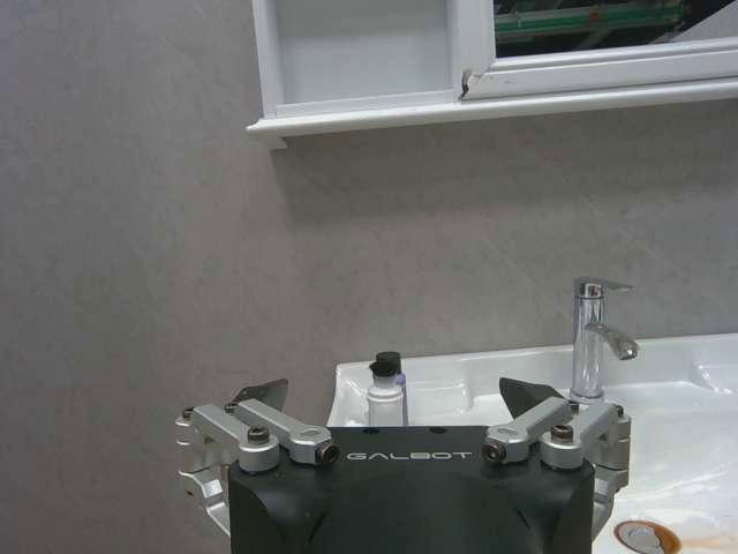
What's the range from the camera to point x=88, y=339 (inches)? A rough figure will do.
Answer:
31 inches.
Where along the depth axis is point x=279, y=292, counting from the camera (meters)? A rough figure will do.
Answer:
0.76 meters.
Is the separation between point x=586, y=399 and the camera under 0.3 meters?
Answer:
No.
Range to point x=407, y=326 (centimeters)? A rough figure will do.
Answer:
77 centimeters.
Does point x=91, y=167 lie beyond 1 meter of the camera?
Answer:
No.
